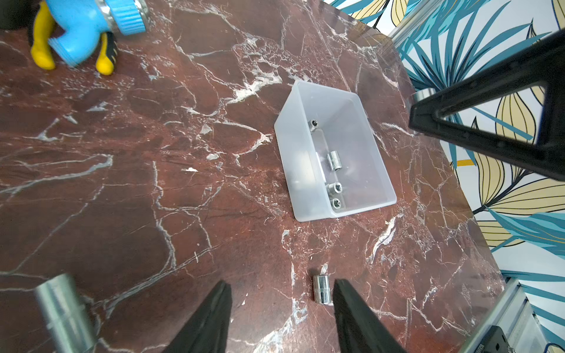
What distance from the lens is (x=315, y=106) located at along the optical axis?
265 mm

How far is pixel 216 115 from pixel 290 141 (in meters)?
0.094

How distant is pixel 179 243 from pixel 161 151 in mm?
85

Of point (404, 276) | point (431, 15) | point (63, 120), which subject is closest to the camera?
point (63, 120)

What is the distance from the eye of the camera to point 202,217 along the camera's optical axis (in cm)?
19.3

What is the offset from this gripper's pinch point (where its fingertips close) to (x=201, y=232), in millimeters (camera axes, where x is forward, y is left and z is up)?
(93, 76, -1)

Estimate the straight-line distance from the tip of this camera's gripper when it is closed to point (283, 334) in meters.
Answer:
0.135

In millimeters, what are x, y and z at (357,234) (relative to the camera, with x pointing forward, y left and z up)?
(284, -108, -79)

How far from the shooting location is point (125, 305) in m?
0.147

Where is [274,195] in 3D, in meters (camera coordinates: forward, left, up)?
(0.240, 0.009, -0.022)

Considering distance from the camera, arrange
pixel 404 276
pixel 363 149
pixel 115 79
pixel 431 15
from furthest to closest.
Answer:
1. pixel 431 15
2. pixel 404 276
3. pixel 363 149
4. pixel 115 79

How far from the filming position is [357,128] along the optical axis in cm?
27.2

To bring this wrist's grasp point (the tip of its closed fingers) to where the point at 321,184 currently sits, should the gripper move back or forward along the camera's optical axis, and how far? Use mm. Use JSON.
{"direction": "forward", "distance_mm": 92}

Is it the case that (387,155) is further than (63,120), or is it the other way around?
(387,155)

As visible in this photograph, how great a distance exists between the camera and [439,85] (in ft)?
1.948

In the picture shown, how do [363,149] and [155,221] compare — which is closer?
[155,221]

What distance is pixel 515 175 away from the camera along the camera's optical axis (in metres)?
0.480

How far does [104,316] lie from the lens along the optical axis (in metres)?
0.140

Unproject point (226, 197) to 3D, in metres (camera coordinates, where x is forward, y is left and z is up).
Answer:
(0.211, 0.058, -0.022)

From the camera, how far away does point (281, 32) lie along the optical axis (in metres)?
0.361

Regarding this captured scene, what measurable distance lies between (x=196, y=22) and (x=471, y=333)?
631mm

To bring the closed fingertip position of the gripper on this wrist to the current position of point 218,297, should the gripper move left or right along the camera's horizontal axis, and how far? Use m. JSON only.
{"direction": "left", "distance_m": 0.025}

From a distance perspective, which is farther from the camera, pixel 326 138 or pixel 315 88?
pixel 326 138

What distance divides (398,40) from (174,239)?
850 millimetres

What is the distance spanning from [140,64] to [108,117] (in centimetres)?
7.0

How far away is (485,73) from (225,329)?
174 millimetres

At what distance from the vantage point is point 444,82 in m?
0.585
